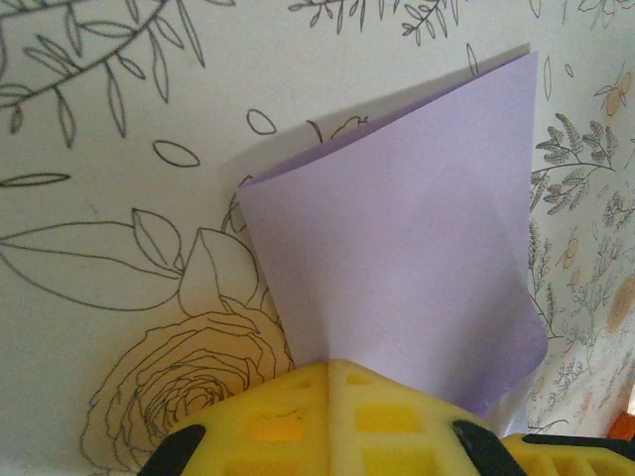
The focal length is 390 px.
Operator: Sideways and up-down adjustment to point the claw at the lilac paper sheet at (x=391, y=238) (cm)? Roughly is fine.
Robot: Approximately 2 centimeters right and 3 centimeters up.
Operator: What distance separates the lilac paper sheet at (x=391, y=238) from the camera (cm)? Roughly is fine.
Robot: I'd estimate 9 centimeters.
